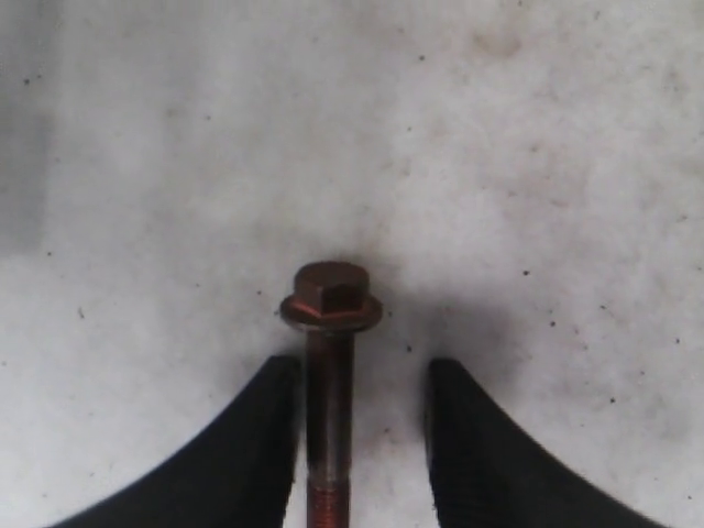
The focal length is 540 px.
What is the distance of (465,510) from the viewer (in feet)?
0.295

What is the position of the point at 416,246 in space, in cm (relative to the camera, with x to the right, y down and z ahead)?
(1.4, 0.1, 11.9)

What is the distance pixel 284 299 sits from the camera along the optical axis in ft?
0.365

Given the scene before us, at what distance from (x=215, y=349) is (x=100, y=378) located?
0.091 ft

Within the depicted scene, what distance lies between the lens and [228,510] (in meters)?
0.063

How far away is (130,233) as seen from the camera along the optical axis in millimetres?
120

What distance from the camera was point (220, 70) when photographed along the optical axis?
0.367 feet

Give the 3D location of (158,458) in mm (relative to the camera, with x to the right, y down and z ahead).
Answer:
(-46, 52, 131)

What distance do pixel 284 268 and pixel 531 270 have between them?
5.5 cm

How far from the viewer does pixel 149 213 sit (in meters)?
0.119

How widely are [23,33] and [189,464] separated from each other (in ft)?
0.304

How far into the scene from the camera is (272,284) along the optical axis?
122 millimetres

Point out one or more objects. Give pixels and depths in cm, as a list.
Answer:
- copper-coloured bolt (329,329): 10.3 cm

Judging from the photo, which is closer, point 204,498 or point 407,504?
point 204,498

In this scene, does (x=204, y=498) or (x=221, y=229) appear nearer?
(x=204, y=498)

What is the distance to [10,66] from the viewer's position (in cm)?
11.2

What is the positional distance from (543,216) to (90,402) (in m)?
0.112

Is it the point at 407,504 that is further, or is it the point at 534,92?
the point at 407,504
